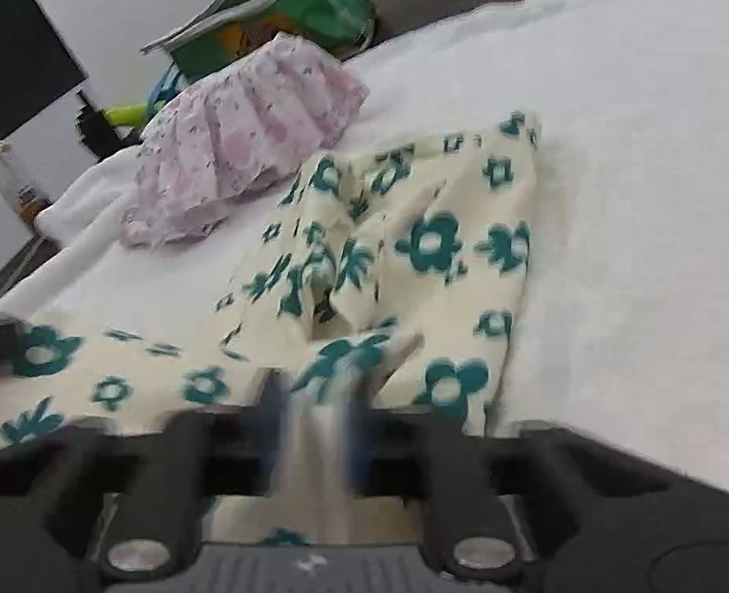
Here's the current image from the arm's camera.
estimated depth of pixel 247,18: 702 millimeters
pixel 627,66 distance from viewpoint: 325 millimeters
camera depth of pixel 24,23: 2185 millimeters
